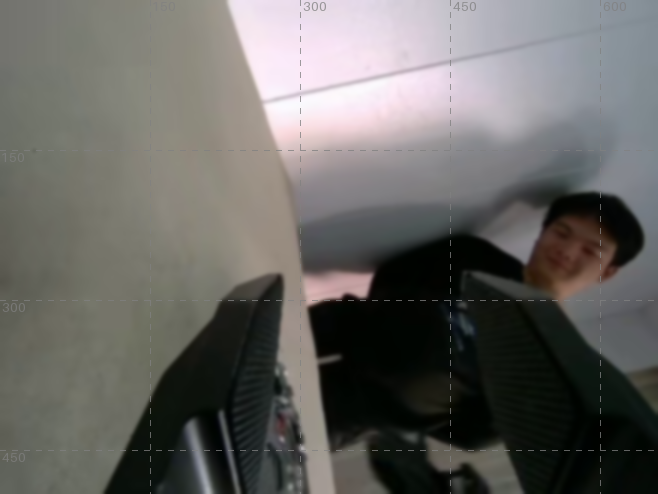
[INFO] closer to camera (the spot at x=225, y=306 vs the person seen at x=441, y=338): The spot at x=225, y=306
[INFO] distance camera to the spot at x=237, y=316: 7.5 centimetres
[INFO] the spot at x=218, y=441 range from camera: 6.1 centimetres
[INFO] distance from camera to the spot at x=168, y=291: 18.7 centimetres
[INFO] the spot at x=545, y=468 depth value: 6.7 centimetres
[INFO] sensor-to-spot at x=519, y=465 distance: 7.7 centimetres
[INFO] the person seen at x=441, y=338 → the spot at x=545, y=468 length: 81.3 centimetres
